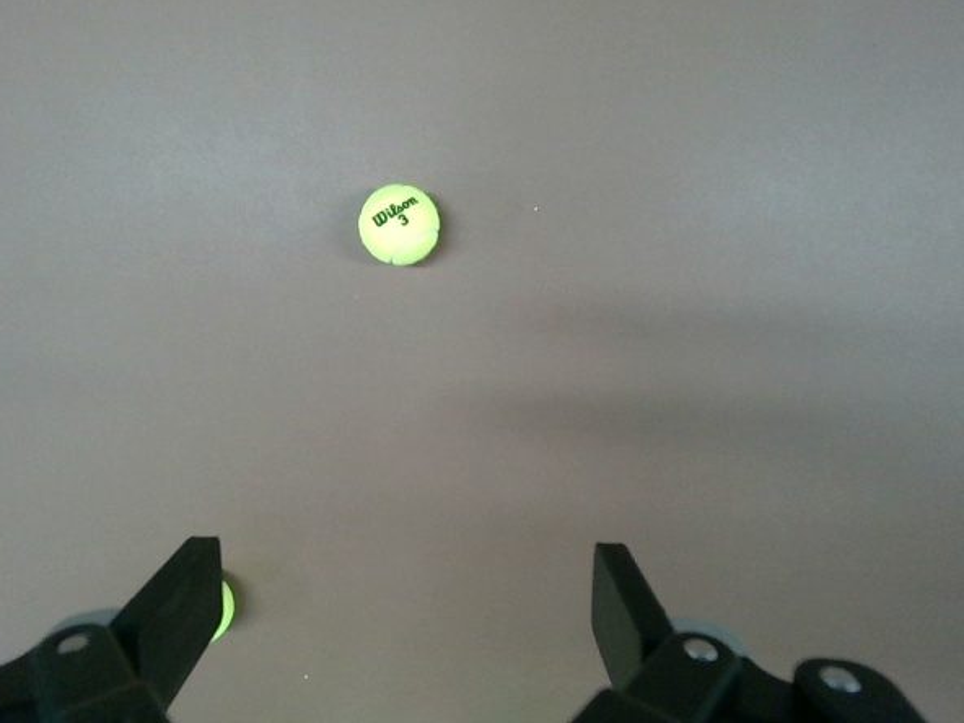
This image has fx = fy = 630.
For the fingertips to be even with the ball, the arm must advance thirty-seven centimetres.
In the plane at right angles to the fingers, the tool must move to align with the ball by three centimetres left and twelve centimetres up.
